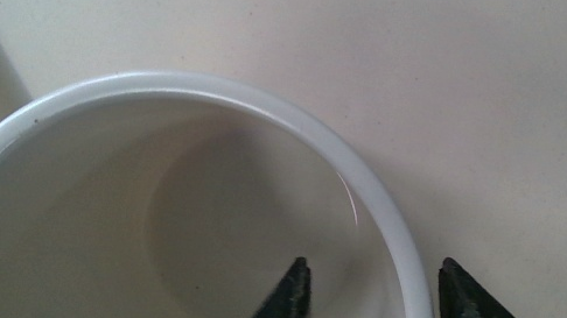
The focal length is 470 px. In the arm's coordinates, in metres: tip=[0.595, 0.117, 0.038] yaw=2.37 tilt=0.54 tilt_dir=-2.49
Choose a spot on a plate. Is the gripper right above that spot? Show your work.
Plate: at (429, 35)
Spot straight below the gripper: (372, 271)
Error right in the image ≈ 0.030 m
Error up in the image ≈ 0.070 m
Image right, in the arm's axes = (cos(yaw), sin(yaw)) = (cos(2.37), sin(2.37)) = (-0.717, 0.697)
Image up, in the arm's axes = (-sin(yaw), cos(yaw)) = (-0.697, -0.717)
Move = error right · image right + error up · image up = 0.030 · (-0.717, 0.697) + 0.070 · (-0.697, -0.717) = (-0.070, -0.029) m
Target = tip + move = (0.595, 0.117) + (-0.070, -0.029) = (0.525, 0.088) m
Distance to move = √((-0.070)² + (-0.029)²) = 0.076 m
Lined up (within 0.02 m)? 0.076 ≥ 0.02, so no
